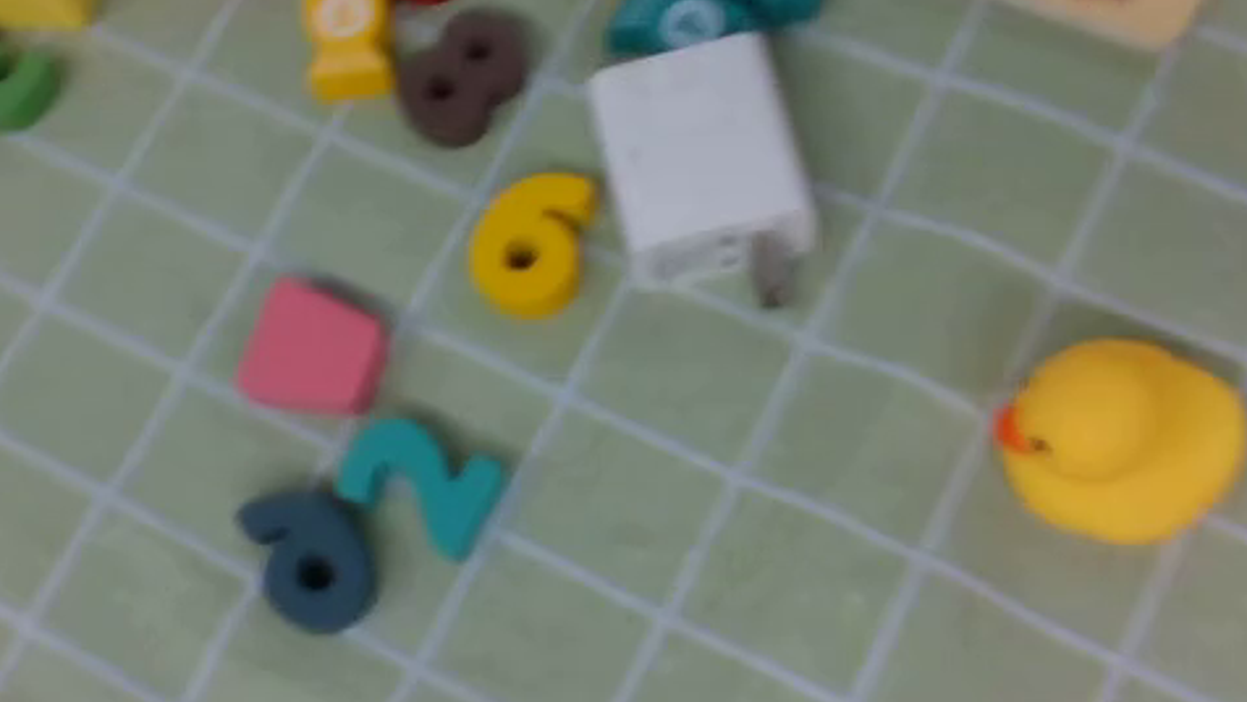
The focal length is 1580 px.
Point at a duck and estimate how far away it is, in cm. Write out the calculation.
Position in the image: (1119, 436)
Endpoints: (1020, 391), (1226, 494)
Size in pixels = √((1226 − 1020)² + (494 − 391)²) = 230 px
Real size ≈ 5.2 cm
Depth = focal length × real size ÷ size in pixels = 1580 × 5.2 ÷ 230 = 35.7 cm
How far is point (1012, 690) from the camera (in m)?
0.370
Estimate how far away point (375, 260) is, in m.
0.433
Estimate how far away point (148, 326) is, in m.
0.441
